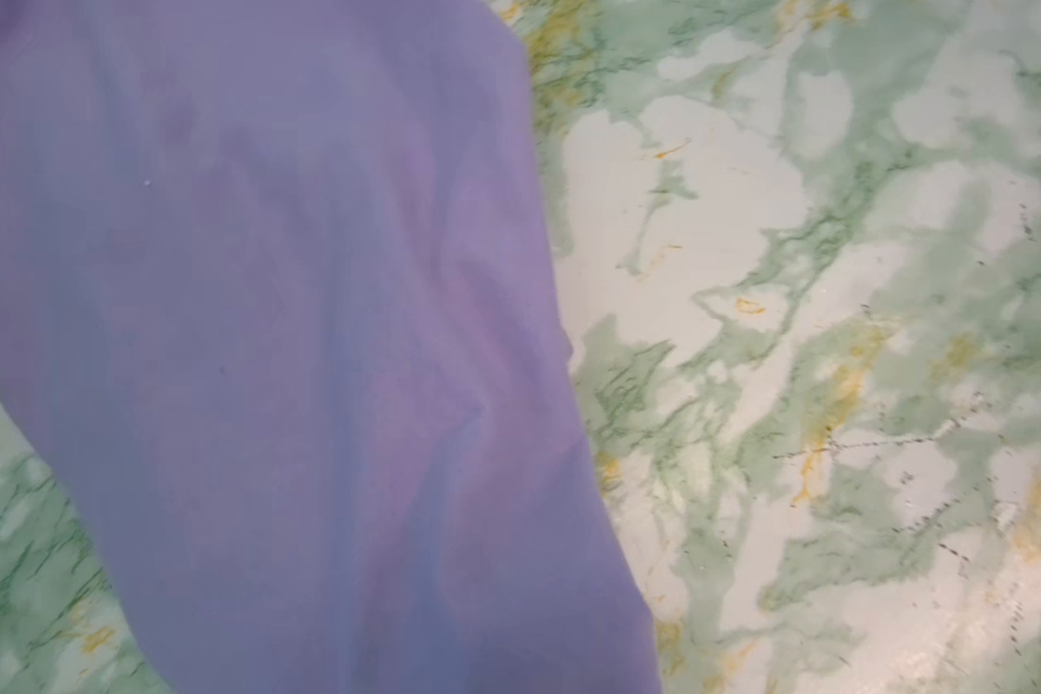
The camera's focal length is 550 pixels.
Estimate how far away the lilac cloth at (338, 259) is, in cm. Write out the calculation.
Real size: about 20.3 cm
Edges: (53, 470), (530, 118)
Apparent size = sqrt((530 - 53)^2 + (470 - 118)^2) = 593 px
Depth = focal length * real size / apparent size = 550 * 20.3 / 593 = 18.8 cm
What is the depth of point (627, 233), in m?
0.235
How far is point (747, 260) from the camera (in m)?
0.231
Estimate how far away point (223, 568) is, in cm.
17.4
